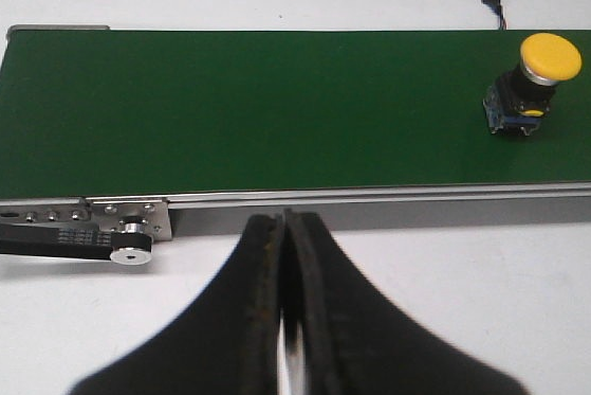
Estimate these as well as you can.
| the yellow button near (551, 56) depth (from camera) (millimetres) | 342 |
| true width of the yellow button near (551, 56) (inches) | 1.5 |
